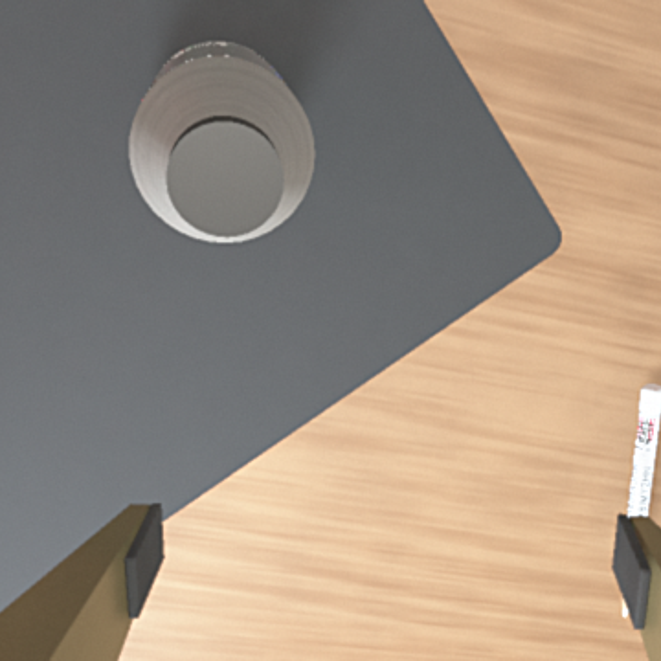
The gripper needs to line up with the bottle @ 223,147; what side-to-side move does that take?
Probably 44 millimetres to the left.
What lateral correction lines the TCP up with the pencil @ 645,452?
Estimate: 116 millimetres to the right.
how far should the hand go to the side and up or down to be in front of the point at 232,89
Shift it 46 millimetres to the left and 60 millimetres up.
up or down, end-effector frame, gripper line to the bottle @ 223,147, how far
Move 48 millimetres up.
